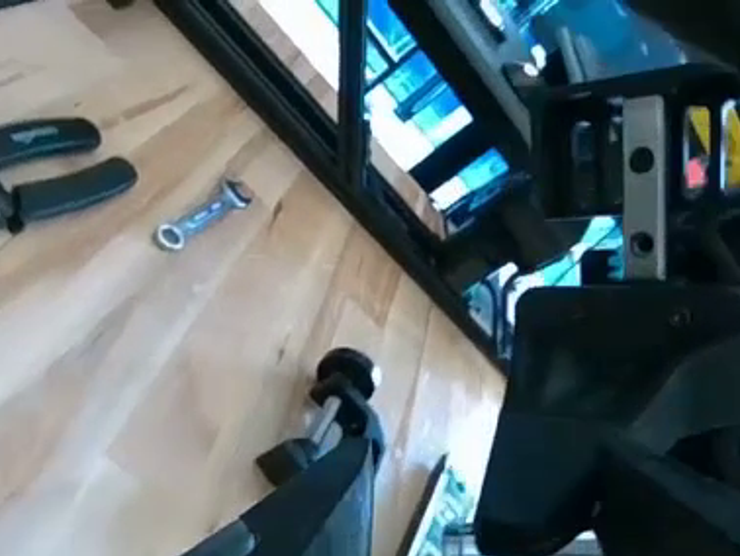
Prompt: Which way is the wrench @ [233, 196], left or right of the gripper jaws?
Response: From what I can see, left.

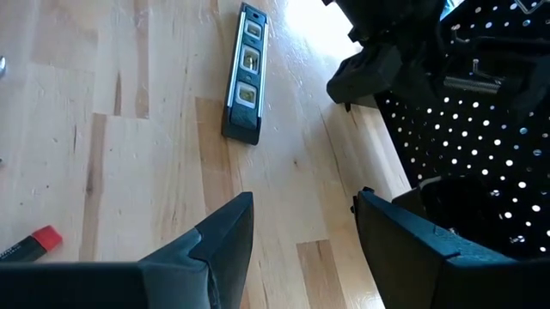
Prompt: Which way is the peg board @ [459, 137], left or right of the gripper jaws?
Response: From what I can see, right.

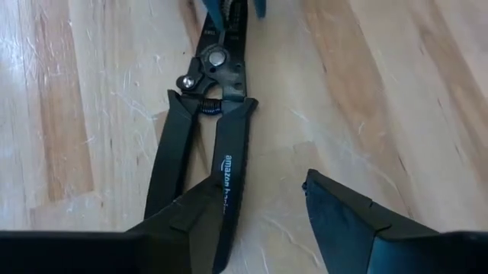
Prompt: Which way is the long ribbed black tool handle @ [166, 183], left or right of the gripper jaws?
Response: From what I can see, left.

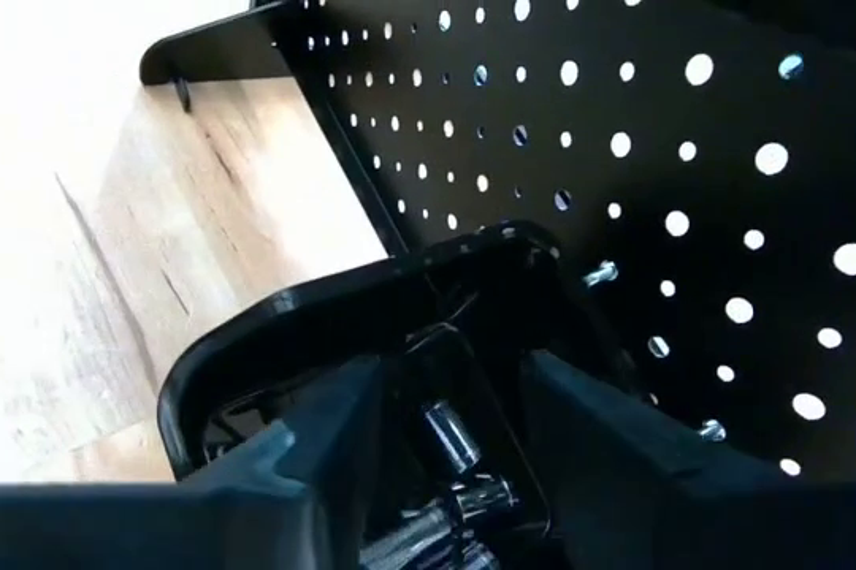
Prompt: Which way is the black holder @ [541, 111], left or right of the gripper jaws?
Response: From what I can see, right.

